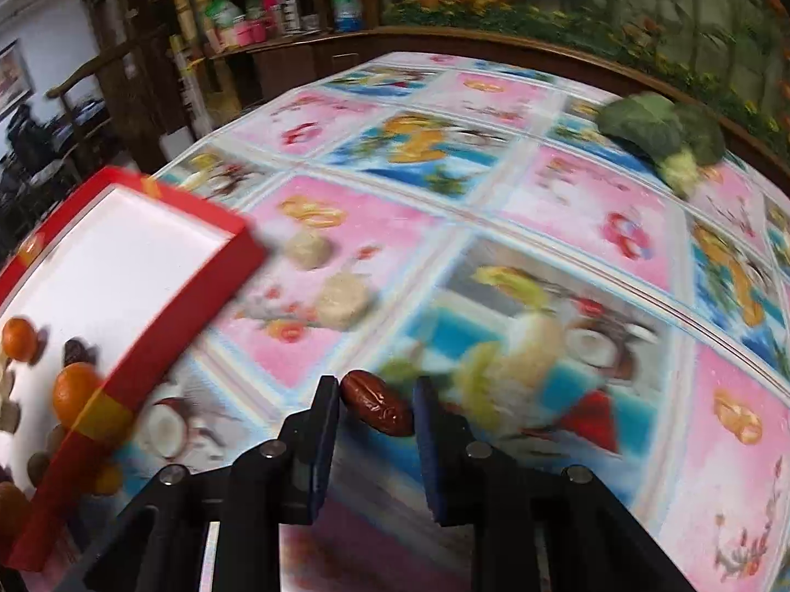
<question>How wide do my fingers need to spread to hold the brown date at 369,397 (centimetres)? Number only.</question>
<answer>1.5</answer>
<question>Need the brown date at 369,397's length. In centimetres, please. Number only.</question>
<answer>3.2</answer>
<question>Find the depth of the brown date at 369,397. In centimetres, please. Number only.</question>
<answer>11.1</answer>
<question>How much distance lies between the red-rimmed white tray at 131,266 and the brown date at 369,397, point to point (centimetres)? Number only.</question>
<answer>19.1</answer>
